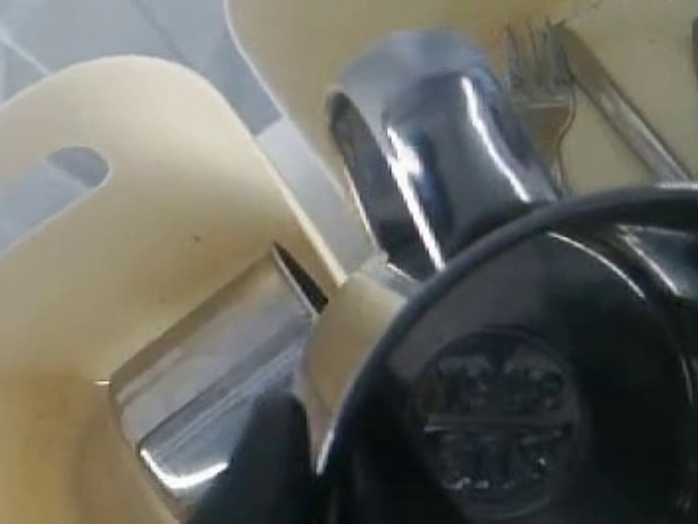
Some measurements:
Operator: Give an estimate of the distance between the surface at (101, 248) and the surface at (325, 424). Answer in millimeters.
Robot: Close to 270 mm.
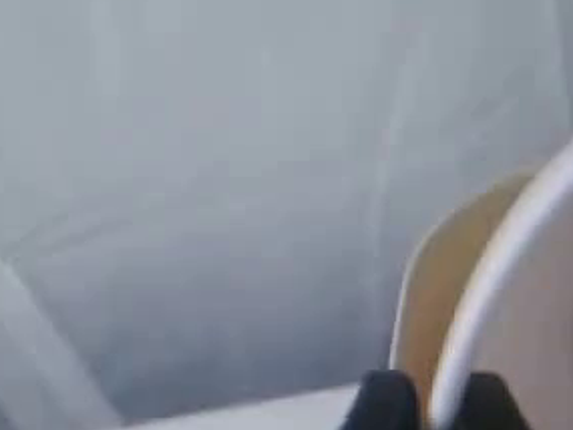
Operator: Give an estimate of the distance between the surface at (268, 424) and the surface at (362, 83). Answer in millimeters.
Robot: Close to 167 mm.
